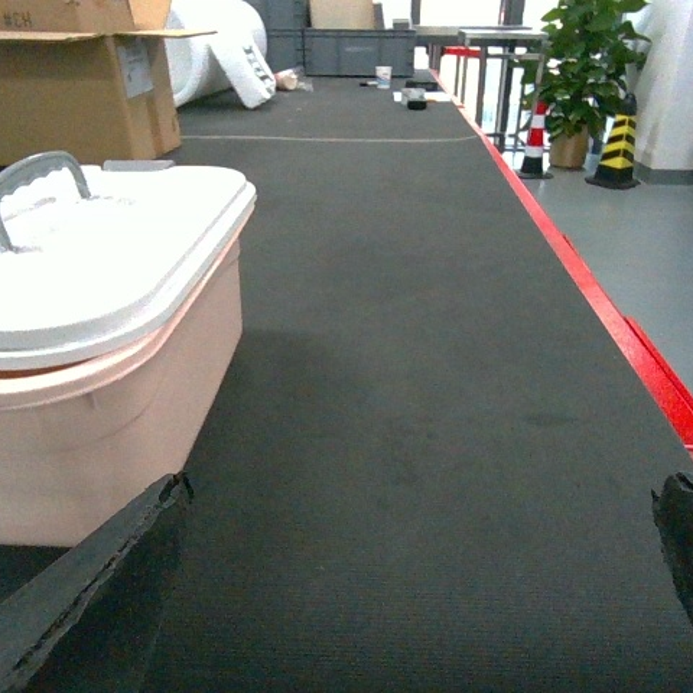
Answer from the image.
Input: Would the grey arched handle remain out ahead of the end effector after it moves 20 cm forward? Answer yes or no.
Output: Yes.
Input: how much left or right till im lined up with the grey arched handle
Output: Left 24 cm.
